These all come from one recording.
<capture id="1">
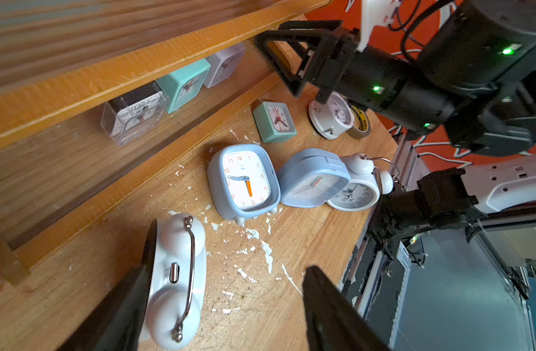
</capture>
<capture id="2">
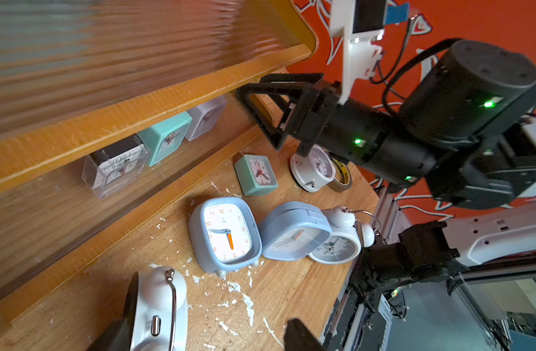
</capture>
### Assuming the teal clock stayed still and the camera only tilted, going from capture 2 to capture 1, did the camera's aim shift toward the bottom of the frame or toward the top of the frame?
toward the bottom of the frame

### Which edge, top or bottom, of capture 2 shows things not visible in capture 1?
top

